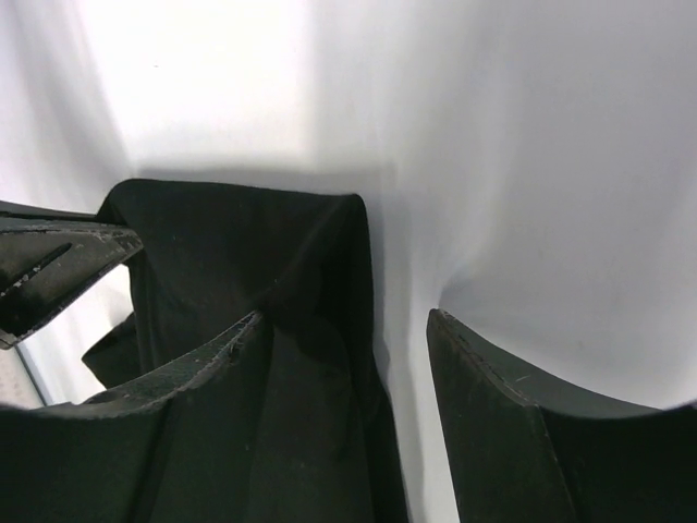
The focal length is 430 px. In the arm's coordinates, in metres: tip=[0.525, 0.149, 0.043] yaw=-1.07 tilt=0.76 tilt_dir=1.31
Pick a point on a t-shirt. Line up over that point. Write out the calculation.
T-shirt: at (240, 251)
Spot straight below the gripper: (376, 294)
Offset right in the picture ≈ -0.061 m
Offset up in the picture ≈ 0.009 m
Picture right, in the arm's axes = (cos(yaw), sin(yaw)) = (cos(-1.07), sin(-1.07)) = (0.480, -0.877)
Picture up, in the arm's axes = (-sin(yaw), cos(yaw)) = (0.877, 0.480)
Move = offset right · picture right + offset up · picture up = -0.061 · (0.480, -0.877) + 0.009 · (0.877, 0.480) = (-0.021, 0.058) m
Goal = tip + move = (0.525, 0.149) + (-0.021, 0.058) = (0.504, 0.207) m
Length of the move = √((-0.021)² + 0.058²) = 0.062 m
Lined up to begin with (within 0.02 m)? 0.062 ≥ 0.02, so no
